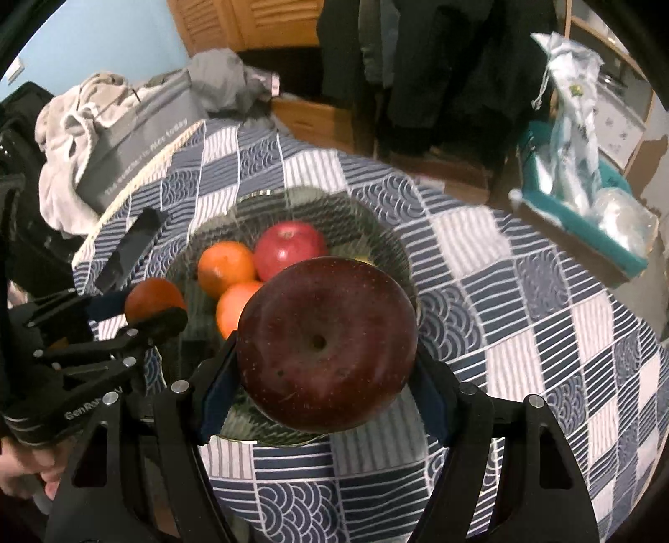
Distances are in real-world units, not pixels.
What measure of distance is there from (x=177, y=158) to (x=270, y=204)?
259mm

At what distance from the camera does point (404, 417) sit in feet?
0.564

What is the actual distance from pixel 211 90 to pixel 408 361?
794 mm

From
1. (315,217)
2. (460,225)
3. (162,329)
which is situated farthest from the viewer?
(315,217)

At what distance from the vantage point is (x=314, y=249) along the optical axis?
0.725 feet

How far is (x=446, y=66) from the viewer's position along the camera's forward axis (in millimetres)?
314

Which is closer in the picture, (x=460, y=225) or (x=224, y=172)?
(x=460, y=225)

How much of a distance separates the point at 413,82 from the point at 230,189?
367 millimetres

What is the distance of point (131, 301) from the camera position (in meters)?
0.143

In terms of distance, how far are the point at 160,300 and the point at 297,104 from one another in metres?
0.803

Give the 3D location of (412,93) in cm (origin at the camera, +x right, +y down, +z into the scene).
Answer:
(16.3, -32.4, 37.2)

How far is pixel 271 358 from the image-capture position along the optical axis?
87 millimetres

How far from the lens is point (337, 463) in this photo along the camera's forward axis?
0.544ft

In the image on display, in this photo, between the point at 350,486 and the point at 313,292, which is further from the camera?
the point at 350,486

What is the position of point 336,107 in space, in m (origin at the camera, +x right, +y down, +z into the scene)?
(0.038, -0.475, 0.646)

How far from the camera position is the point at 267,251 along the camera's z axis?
0.222 meters

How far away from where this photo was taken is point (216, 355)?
9.3 cm

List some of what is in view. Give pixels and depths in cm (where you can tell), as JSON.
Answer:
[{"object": "teal tray", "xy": [586, 226]}, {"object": "dark red apple", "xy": [326, 345], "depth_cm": 8.7}]
